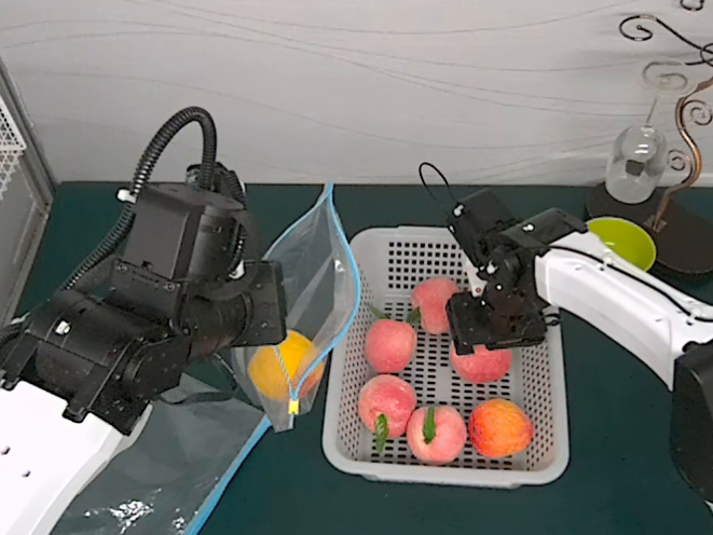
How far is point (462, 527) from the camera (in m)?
0.90
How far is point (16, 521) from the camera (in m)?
0.41
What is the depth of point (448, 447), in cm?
89.5
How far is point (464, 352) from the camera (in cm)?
90.6
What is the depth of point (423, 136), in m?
1.20
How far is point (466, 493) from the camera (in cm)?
92.3
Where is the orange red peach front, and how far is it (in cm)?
(499, 428), 90.3 cm
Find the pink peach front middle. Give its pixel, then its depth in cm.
(438, 434), 89.1 cm
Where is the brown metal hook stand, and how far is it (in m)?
(683, 235), 1.149 m
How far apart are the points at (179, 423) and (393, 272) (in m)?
0.34
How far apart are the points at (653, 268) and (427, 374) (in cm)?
34.9
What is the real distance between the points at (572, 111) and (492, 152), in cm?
13.3
